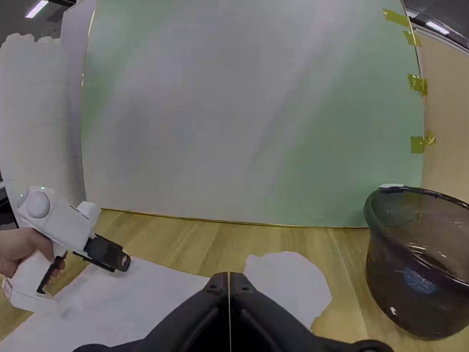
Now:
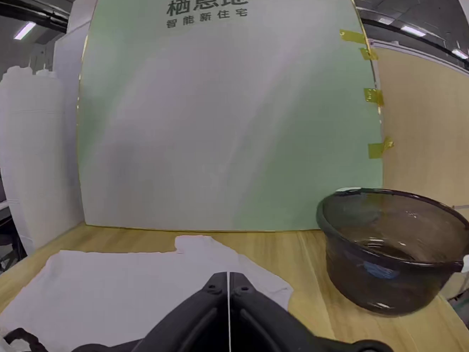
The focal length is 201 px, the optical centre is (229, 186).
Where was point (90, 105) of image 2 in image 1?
[96, 74]
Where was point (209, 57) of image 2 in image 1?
[236, 21]
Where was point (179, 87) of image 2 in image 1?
[200, 52]
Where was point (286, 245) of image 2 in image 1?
[316, 244]
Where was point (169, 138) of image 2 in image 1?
[186, 110]
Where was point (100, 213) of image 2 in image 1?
[104, 193]
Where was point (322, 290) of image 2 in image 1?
[359, 303]
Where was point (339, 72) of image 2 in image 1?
[383, 52]
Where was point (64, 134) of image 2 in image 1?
[67, 106]
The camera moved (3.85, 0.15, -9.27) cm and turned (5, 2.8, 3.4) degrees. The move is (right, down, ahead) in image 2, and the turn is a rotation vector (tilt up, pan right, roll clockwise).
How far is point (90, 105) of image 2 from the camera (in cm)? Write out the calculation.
Same point in image 1: (96, 74)
Lens distortion: too large to triangulate
Estimated depth ≈ 63.6 cm
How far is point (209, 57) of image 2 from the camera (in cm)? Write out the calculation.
Same point in image 1: (236, 21)
Lens distortion: too large to triangulate
Estimated depth ≈ 56.9 cm
